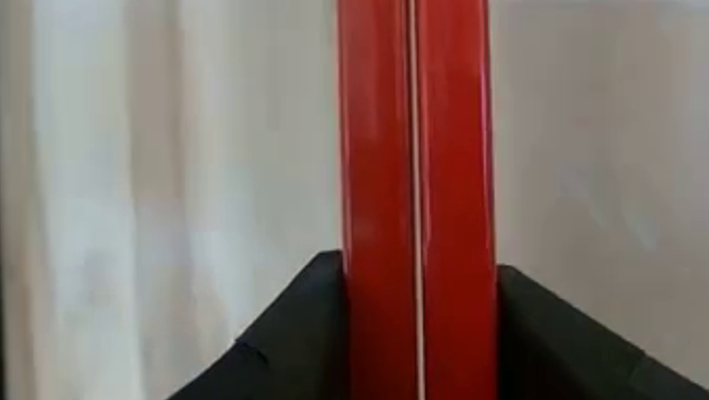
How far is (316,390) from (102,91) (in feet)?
0.70

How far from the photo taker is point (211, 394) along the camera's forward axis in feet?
0.21

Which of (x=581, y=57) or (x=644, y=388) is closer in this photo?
(x=644, y=388)

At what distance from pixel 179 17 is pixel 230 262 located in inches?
3.25

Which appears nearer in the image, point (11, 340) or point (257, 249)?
point (257, 249)

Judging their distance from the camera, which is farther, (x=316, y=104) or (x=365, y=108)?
(x=316, y=104)

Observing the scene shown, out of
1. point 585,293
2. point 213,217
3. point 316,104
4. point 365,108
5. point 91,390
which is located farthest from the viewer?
point 91,390

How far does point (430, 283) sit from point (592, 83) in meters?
0.07

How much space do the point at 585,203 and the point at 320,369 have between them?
0.280ft

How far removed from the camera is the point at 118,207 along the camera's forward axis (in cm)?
24.5

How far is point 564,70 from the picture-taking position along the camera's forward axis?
14.1cm

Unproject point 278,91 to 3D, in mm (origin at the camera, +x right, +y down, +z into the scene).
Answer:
(-22, -31, 194)

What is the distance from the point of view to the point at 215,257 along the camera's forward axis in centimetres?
21.2

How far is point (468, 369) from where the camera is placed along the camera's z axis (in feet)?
0.28

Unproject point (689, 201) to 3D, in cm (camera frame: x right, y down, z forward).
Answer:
(6.2, 0.0, 12.6)

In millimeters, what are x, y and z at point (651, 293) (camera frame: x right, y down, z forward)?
(57, 18, 131)

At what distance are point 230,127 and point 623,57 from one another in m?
0.12

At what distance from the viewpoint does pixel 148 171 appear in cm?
23.4

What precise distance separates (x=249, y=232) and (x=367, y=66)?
0.394 ft

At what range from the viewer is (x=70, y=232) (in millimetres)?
267

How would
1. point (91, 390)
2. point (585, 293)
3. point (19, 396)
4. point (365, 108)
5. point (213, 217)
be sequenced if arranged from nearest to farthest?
point (365, 108)
point (585, 293)
point (213, 217)
point (91, 390)
point (19, 396)

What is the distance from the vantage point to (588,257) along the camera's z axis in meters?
0.14

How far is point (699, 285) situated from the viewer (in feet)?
0.41
